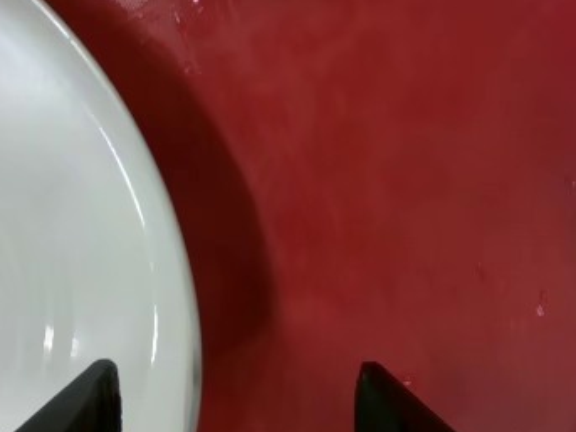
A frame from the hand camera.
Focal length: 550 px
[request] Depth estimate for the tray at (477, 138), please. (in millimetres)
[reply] approximately 113 mm
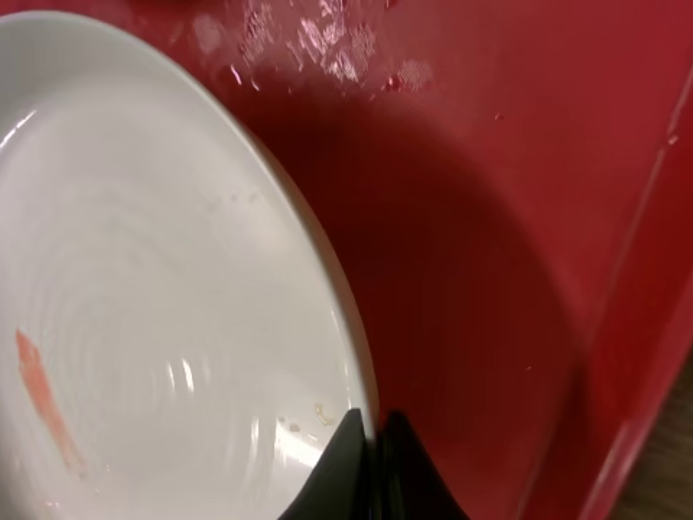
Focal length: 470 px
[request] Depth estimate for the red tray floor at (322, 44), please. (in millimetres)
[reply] approximately 125 mm
